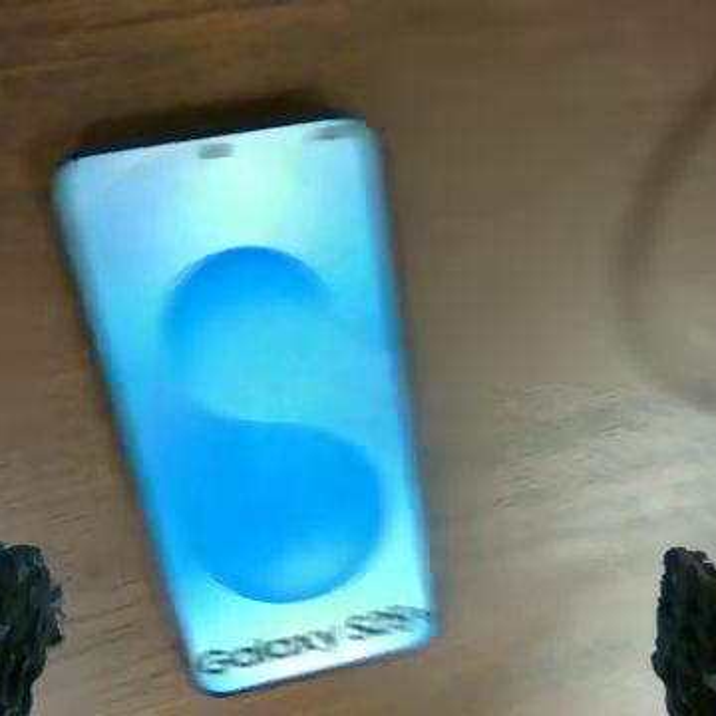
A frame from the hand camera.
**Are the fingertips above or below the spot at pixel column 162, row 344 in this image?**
Below

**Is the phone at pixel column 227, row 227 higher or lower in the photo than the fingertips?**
Higher

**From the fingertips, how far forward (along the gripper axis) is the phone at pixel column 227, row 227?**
Approximately 8.3 cm

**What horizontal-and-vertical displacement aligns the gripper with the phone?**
3.3 cm to the left, 3.2 cm up

